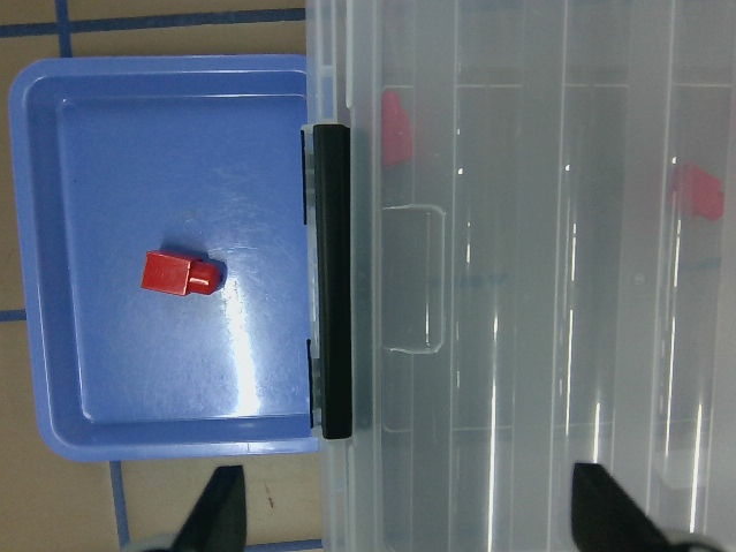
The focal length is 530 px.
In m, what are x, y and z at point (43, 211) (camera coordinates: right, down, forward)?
(-0.268, -0.053, 0.441)

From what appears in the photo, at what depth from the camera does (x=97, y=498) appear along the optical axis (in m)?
0.488

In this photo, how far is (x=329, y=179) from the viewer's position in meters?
0.297

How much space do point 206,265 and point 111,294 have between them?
9.2 centimetres

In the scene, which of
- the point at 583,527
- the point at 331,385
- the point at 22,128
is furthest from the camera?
the point at 22,128

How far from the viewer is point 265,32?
1.481ft

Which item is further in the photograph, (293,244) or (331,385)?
(293,244)

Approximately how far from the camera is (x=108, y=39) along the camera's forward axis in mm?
448

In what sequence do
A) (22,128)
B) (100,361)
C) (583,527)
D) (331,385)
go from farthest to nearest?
(100,361) > (22,128) > (331,385) > (583,527)

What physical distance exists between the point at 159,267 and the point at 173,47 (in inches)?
7.35

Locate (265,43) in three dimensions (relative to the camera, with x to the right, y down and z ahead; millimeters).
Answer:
(-87, -198, 452)

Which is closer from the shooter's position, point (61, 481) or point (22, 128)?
point (22, 128)

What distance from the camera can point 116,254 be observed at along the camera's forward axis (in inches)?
18.27

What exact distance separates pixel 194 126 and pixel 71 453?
0.977 ft

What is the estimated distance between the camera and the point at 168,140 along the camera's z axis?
45.6cm

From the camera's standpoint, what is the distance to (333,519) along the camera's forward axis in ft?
1.059

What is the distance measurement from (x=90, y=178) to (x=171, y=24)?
14.7 centimetres

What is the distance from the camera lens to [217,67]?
42.8 centimetres

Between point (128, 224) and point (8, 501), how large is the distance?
27.9 cm

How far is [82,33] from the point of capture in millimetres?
447

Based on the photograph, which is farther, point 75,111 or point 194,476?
point 194,476

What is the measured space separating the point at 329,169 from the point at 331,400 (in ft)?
0.431

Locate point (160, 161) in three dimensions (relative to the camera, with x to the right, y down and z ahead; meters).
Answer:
(-0.178, -0.098, 0.458)
